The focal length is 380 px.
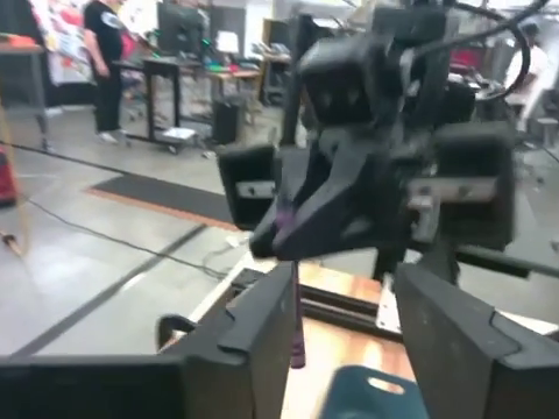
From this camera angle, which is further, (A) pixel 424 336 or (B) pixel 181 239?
(B) pixel 181 239

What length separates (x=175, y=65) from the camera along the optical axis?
164.94 inches

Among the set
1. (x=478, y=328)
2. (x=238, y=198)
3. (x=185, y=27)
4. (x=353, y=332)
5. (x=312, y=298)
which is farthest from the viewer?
(x=185, y=27)

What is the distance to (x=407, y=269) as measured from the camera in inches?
3.85

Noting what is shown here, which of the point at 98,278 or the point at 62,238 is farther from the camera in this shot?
the point at 62,238

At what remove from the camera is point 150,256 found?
95.66 inches

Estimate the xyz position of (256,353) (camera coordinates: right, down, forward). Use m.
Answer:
(-0.004, 0.023, 0.061)

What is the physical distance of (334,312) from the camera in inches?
28.14

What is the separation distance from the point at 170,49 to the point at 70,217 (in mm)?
2339

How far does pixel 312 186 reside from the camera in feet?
0.70

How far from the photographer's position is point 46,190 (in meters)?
3.19

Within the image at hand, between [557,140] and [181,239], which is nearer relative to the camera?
[181,239]

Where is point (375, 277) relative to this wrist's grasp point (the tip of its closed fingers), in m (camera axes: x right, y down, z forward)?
(0.237, 0.161, 0.877)

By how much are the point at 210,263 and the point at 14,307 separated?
98.5 centimetres

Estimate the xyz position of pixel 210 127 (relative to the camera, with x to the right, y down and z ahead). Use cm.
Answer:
(-86.6, -104.2, 489.5)

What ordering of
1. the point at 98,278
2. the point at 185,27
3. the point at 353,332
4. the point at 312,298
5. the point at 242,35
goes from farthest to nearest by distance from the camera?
the point at 242,35, the point at 185,27, the point at 98,278, the point at 312,298, the point at 353,332

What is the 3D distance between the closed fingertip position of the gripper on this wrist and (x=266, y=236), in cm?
6.7

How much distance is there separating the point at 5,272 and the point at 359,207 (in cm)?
254.8

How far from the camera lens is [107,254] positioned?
2430 millimetres

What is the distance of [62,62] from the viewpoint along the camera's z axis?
515.1 cm

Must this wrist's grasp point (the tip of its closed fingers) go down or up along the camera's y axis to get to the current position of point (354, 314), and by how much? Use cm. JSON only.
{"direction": "down", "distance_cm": 18.2}

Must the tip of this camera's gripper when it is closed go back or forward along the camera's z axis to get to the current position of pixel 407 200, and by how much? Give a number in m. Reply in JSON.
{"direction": "forward", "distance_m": 0.092}

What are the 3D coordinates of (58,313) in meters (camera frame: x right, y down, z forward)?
(-1.069, 0.509, 1.921)

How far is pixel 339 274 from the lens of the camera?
33.34 inches

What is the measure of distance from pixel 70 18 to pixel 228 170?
5965 millimetres

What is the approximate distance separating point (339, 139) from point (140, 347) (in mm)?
1776

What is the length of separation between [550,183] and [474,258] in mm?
4660
